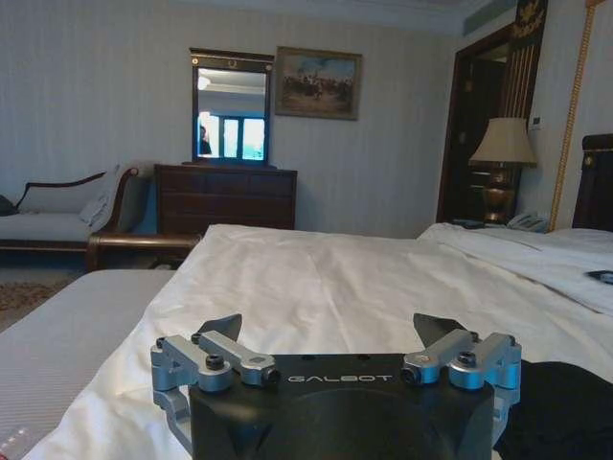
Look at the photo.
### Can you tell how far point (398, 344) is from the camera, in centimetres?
Approximately 70.6 centimetres.

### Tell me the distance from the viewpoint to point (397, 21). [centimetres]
Approximately 356.5 centimetres.

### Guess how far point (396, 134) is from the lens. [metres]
Approximately 3.769 metres.

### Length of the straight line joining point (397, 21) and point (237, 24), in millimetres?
Approximately 1500 millimetres.

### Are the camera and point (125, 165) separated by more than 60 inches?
Yes.

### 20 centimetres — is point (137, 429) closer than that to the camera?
No.

